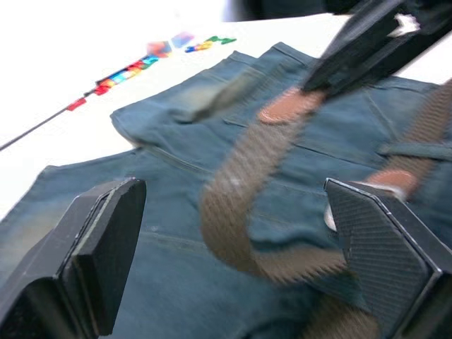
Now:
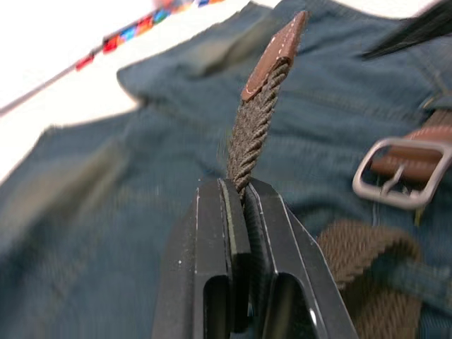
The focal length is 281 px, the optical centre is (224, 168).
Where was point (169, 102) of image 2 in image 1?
[162, 145]
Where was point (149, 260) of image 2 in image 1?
[149, 294]
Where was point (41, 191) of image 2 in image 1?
[39, 231]
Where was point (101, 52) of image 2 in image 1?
[93, 94]
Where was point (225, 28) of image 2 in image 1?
[213, 75]
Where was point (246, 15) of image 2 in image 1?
[232, 63]
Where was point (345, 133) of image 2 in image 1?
[320, 174]
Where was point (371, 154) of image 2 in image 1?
hidden
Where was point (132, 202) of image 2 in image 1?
hidden
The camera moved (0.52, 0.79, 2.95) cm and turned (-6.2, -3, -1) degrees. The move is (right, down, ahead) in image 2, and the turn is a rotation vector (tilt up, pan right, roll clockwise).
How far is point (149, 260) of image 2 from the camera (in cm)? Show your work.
Same point in image 1: (149, 294)
Lens distortion: small
With the camera's turn undone = (149, 294) rotated by (6.2, 3, 1) degrees = (165, 257)
Shift in x = 165 - 149 = 16 px
Pixels from centre = 165 - 224 = -59 px
Depth = (focal length * move right - pixels from centre * move ahead) / shift = (281 * 0.52 - (-59) * 2.95) / 16 = (146.12 - (-174.05)) / 16 = 320.17 / 16 = 20.0 cm
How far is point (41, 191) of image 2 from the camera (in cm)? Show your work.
Same point in image 1: (39, 231)
Lens distortion: small
With the camera's turn undone = (39, 231) rotated by (6.2, 3, 1) degrees = (62, 195)
Shift in x = 62 - 41 = 21 px
Pixels from centre = 62 - 224 = -162 px
Depth = (focal length * move right - pixels from centre * move ahead) / shift = (281 * 0.52 - (-162) * 2.95) / 21 = (146.12 - (-477.9)) / 21 = 624.02 / 21 = 29.7 cm
